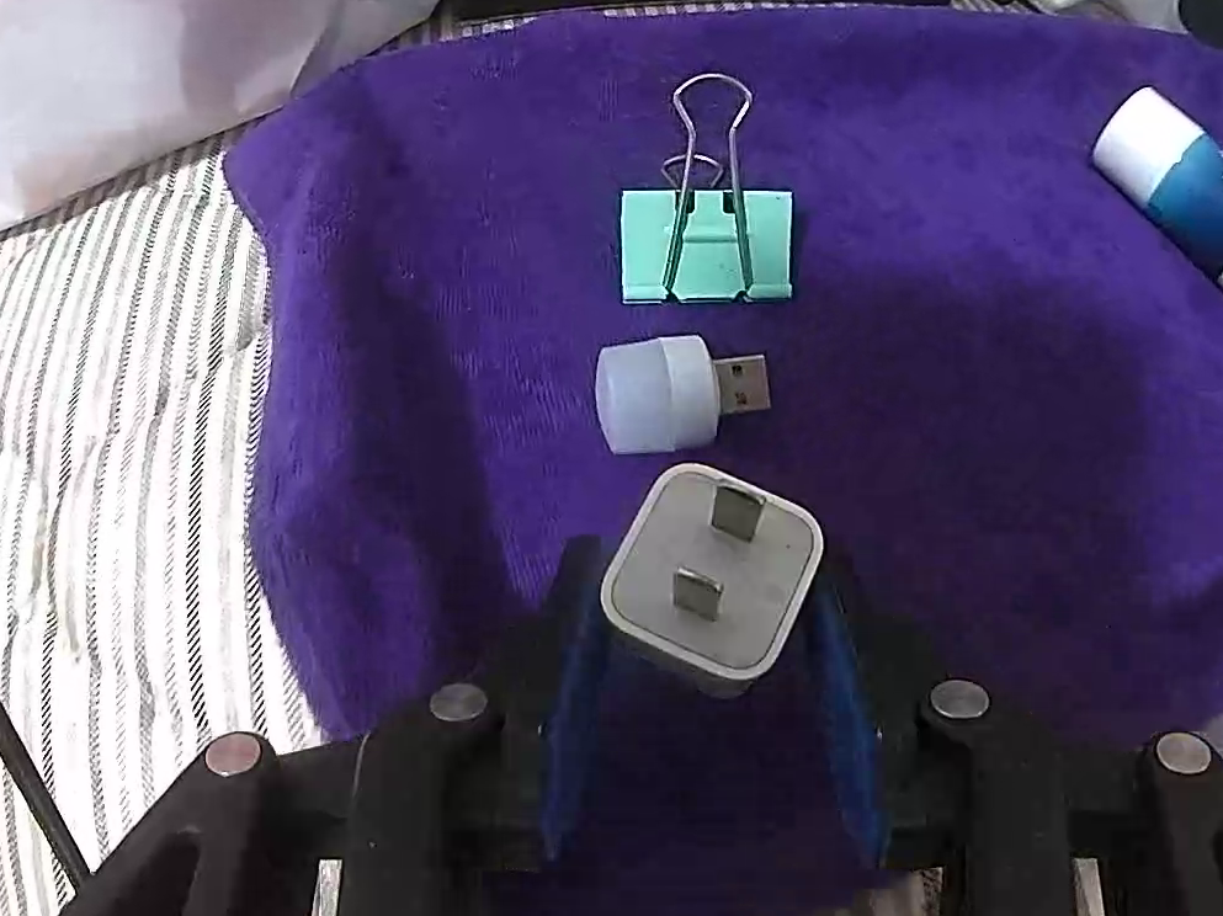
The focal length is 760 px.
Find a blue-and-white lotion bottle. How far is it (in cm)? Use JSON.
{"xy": [1200, 193], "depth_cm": 19.8}
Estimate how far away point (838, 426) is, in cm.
16.9
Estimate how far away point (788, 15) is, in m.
0.209
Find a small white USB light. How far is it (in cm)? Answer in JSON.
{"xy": [670, 378], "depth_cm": 14.7}
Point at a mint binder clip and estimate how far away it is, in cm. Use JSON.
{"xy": [707, 248], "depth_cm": 17.9}
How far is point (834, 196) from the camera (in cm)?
21.0
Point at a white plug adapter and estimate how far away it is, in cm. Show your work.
Pixel: (716, 575)
Endpoints: (667, 664), (756, 486)
Span in the image = √((756 − 667)² + (664 − 486)²) = 199 px
Real span ≈ 2.8 cm
Distance = focal length × real span ÷ span in the image = 760 × 2.8 ÷ 199 = 10.7 cm
